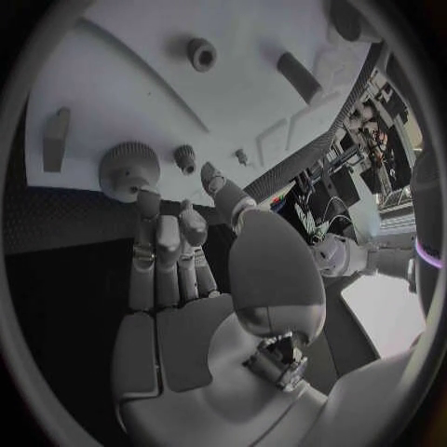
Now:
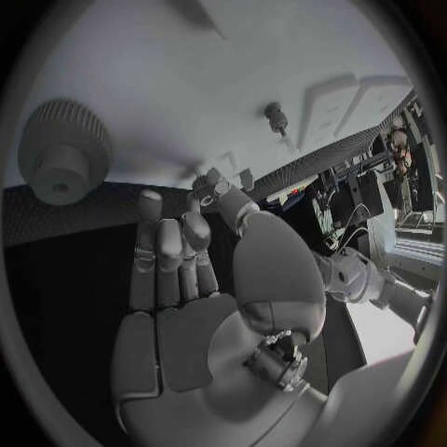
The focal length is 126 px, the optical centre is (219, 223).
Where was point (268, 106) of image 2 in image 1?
[236, 151]
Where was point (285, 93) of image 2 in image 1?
[244, 143]
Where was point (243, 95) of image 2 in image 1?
[223, 150]
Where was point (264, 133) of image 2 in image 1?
[237, 163]
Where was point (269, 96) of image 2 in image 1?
[236, 147]
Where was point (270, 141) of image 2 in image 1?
[241, 166]
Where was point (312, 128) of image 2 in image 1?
[267, 154]
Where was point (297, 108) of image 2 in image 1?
[253, 147]
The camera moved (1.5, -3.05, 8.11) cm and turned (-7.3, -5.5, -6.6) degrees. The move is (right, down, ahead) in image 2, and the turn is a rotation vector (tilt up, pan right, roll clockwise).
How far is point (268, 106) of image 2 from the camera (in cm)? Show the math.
Same point in image 1: (236, 151)
Lens distortion: too large to triangulate
Depth by eye ≈ 7.4 cm
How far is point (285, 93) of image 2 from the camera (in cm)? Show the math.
Same point in image 1: (244, 143)
Lens distortion: too large to triangulate
Depth by eye ≈ 6.4 cm
